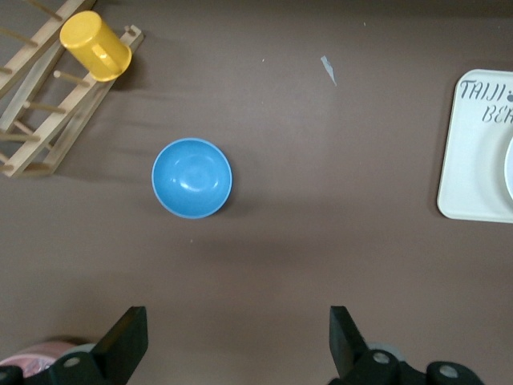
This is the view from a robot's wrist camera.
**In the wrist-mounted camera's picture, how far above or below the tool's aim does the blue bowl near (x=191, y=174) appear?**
up by 6.6 cm

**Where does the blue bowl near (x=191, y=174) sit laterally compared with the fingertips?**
left by 11.1 cm

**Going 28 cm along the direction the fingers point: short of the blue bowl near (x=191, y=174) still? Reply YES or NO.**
YES

